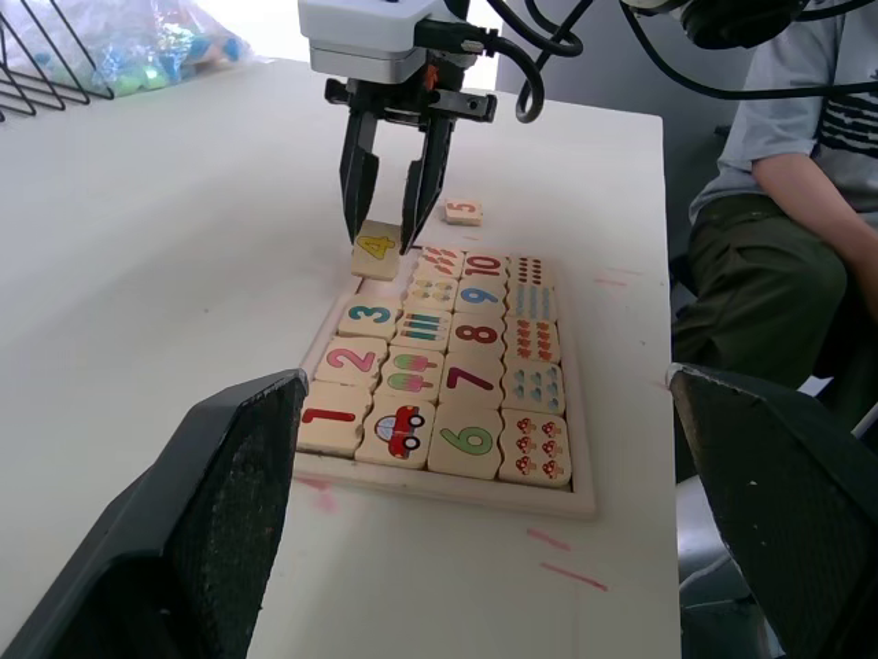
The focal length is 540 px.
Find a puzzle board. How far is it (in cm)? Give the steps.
Position in the image: (491, 376)
Endpoints: (306, 355), (581, 389)
Size in the image = √((581 − 306)² + (389 − 355)²) = 277 px
True size ≈ 13.0 cm
Distance from the camera = focal length × true size / size in the image = 540 × 13.0 / 277 = 25.3 cm
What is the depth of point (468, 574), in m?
0.178
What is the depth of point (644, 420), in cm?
24.6
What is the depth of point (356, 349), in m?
0.260
